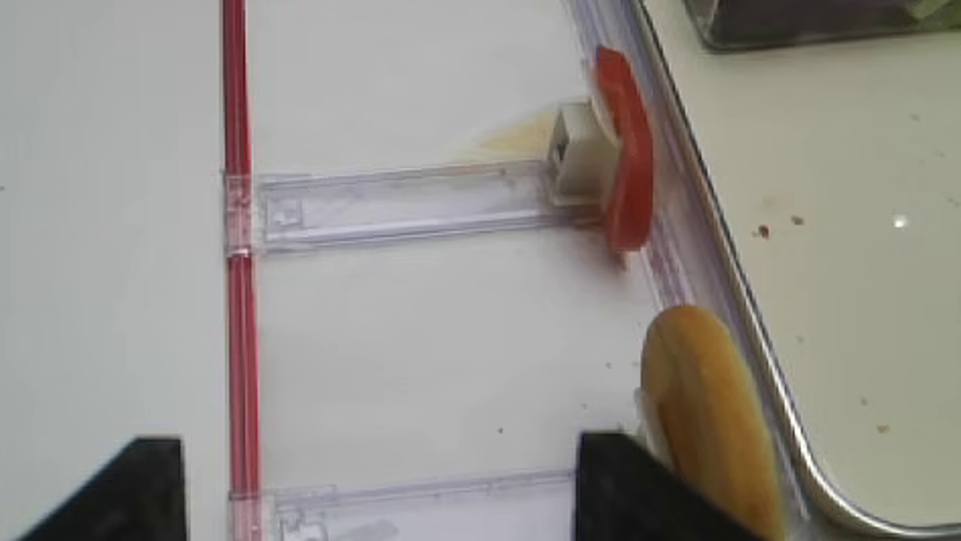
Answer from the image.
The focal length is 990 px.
How big is the sideways gap from the hand to the red strip @ <244, 367>, and which way? Reply in plain English.
About 4.7 cm to the left, I think.
Along the tool's pointing axis, how far past the tip is the red strip @ <244, 367>? Reply in plain English.
Still 23.1 cm.
